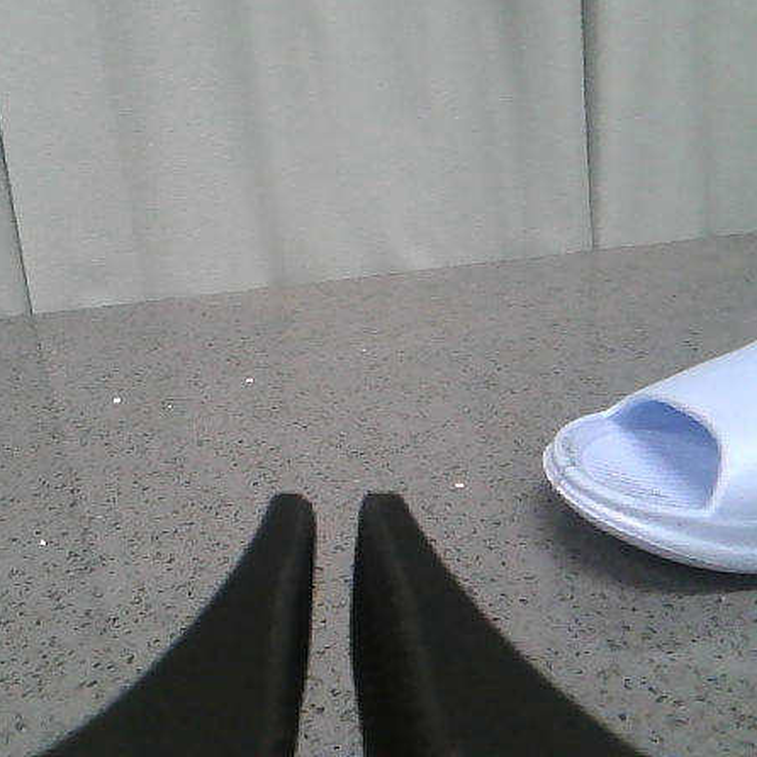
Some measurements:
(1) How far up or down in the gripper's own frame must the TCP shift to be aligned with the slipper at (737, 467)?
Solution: Down by 64 millimetres
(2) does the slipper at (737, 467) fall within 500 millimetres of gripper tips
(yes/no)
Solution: Yes
